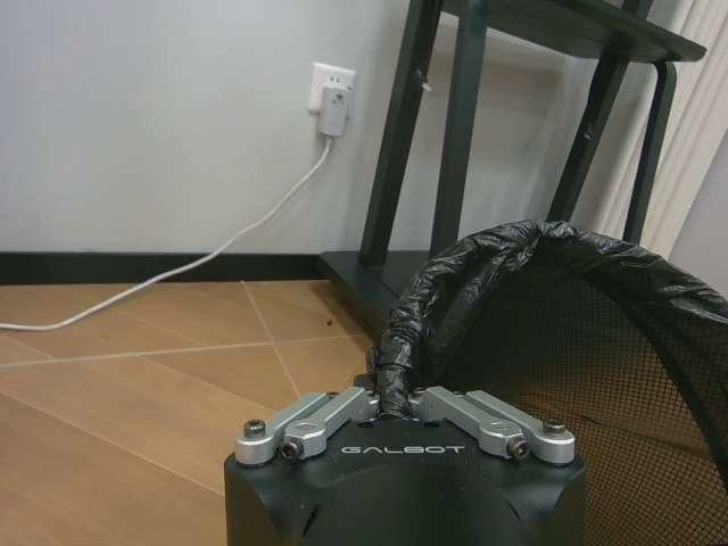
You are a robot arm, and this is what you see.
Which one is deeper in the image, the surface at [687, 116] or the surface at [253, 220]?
surface at [687, 116]
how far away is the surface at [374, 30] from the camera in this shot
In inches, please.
32.6
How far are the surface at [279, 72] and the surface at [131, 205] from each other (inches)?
13.8
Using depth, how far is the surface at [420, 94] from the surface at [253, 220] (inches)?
15.5
